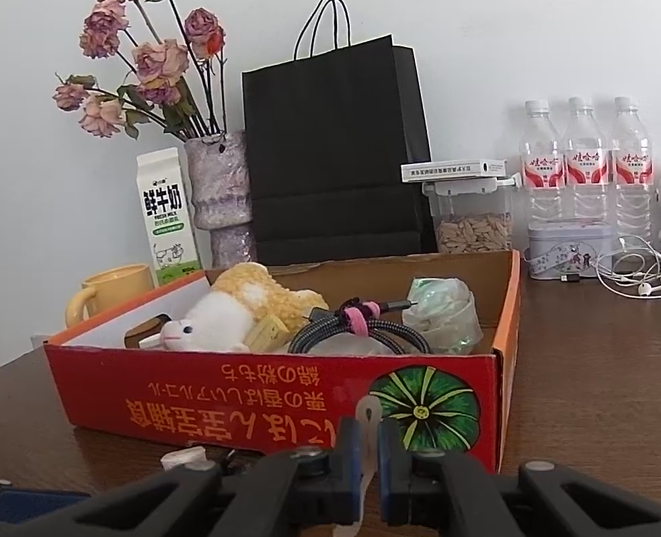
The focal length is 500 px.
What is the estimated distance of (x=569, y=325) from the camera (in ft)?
1.35

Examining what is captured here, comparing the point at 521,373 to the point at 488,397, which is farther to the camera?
the point at 521,373

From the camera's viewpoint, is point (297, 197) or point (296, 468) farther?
point (297, 197)

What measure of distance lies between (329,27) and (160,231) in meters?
0.42

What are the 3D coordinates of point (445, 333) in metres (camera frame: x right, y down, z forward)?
(0.084, 0.047, 0.357)

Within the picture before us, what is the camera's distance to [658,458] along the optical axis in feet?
0.68

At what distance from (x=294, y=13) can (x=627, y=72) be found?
529mm

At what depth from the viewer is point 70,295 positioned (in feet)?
3.87

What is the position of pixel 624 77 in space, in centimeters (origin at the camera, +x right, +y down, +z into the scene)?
(40.4, -27.9, 57.9)

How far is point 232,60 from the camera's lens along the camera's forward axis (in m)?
0.83

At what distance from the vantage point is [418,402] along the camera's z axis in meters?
0.23

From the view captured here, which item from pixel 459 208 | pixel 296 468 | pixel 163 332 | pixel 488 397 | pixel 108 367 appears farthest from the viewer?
pixel 459 208

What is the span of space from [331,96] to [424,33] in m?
0.18

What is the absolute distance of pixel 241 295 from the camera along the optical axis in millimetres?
370

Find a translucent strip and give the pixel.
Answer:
(364,456)

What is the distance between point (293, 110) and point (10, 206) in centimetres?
102.3

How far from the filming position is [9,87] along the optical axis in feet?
3.73

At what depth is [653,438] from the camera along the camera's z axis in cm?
22.6
